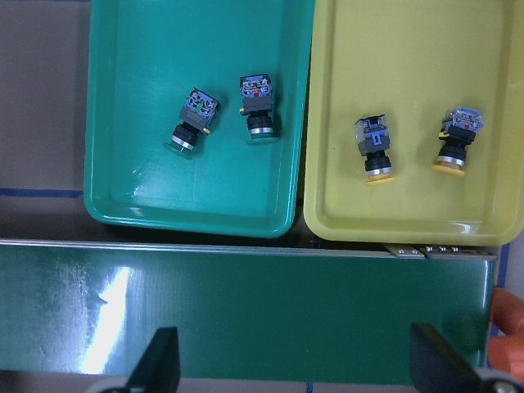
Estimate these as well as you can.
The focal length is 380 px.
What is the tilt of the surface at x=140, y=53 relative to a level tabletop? ~5°
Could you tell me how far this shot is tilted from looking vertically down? ~8°
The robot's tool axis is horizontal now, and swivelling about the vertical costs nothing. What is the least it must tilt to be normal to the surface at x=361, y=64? ~87°
